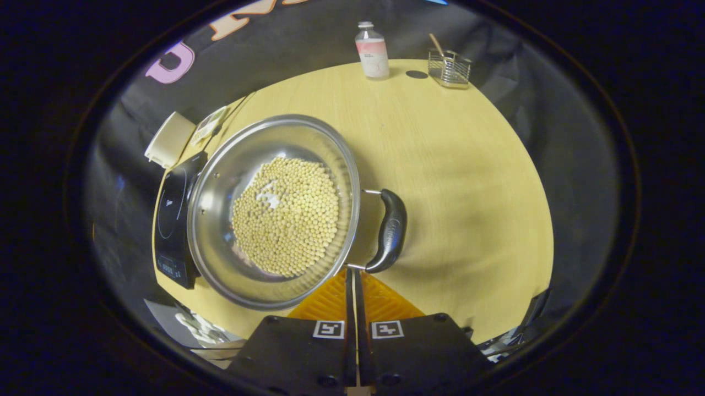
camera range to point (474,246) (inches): 7.2
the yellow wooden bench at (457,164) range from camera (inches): 8.9
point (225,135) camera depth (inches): 14.5
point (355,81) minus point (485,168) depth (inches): 4.9
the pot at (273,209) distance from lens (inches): 9.9
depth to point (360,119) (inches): 11.2
